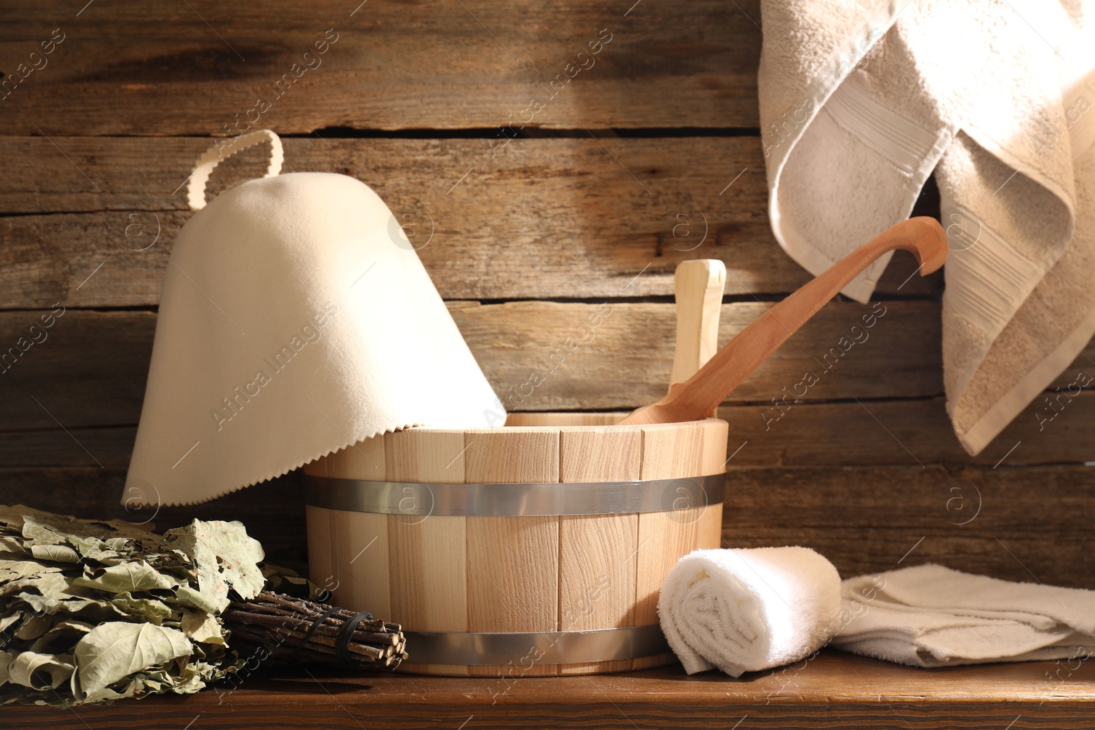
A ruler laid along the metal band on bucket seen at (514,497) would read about 27 centimetres.
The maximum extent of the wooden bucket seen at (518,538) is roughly 27 centimetres.
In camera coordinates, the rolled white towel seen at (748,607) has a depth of 73 centimetres.
